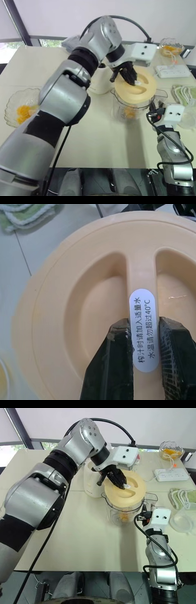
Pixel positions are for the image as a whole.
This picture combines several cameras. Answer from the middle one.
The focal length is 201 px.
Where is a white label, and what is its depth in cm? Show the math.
Location: (142, 332)
Edge pixels: (141, 288), (147, 372)
Size in the image = sqrt((147 - 141)^2 + (372 - 288)^2) = 84 px
Actual size ≈ 4.2 cm
Depth = focal length * actual size / size in the image = 201 * 4.2 / 84 = 10.1 cm
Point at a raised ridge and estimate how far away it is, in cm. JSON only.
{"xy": [141, 272], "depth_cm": 10.6}
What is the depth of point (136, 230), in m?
0.112
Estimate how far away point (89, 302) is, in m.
0.120
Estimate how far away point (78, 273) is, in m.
0.110
